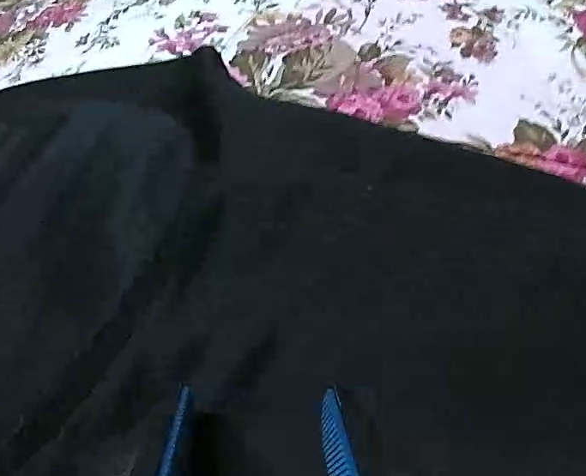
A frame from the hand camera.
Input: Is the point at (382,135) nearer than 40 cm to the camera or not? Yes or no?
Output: Yes
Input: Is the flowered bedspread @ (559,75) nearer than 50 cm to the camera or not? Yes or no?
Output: Yes
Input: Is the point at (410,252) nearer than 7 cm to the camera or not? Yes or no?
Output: No
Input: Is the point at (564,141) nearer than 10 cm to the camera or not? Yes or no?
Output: No
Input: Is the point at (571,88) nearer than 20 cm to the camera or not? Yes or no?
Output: No
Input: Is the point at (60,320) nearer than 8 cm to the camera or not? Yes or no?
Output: No
